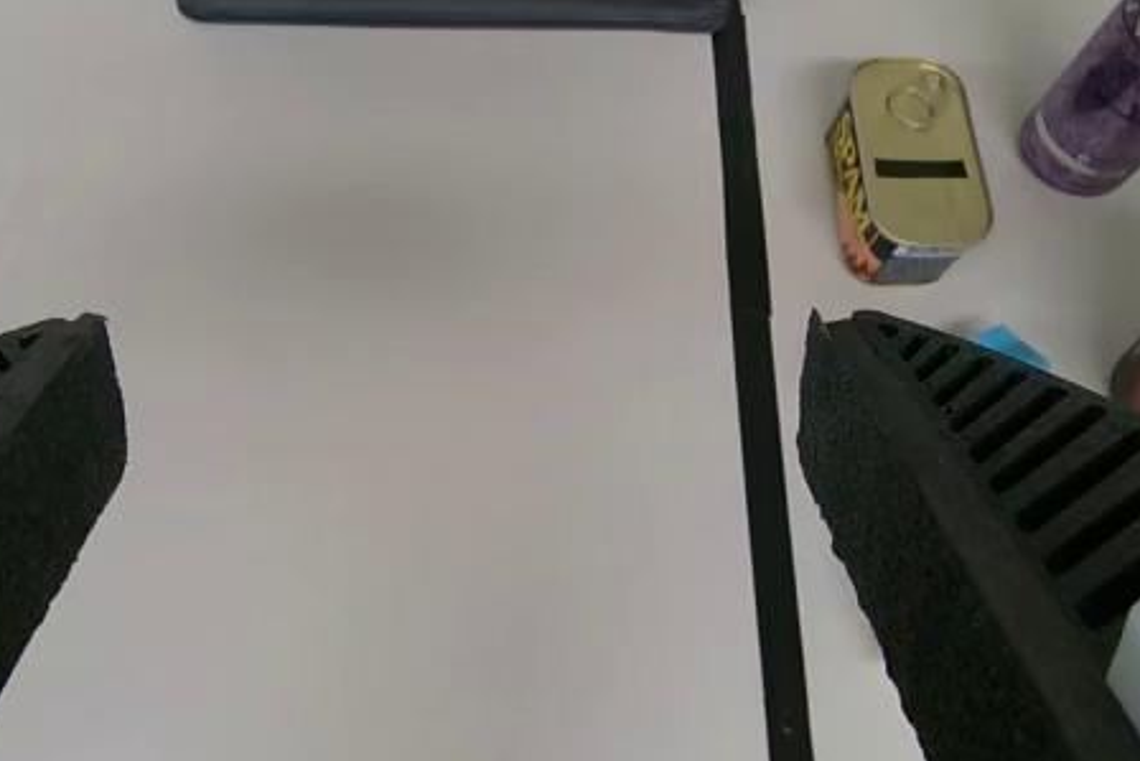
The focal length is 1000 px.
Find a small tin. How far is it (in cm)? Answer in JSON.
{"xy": [914, 192], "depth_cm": 45.1}
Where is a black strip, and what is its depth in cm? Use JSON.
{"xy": [739, 141], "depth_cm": 51.6}
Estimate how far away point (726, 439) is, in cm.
44.9
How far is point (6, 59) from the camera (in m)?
0.529
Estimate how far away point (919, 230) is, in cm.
44.3
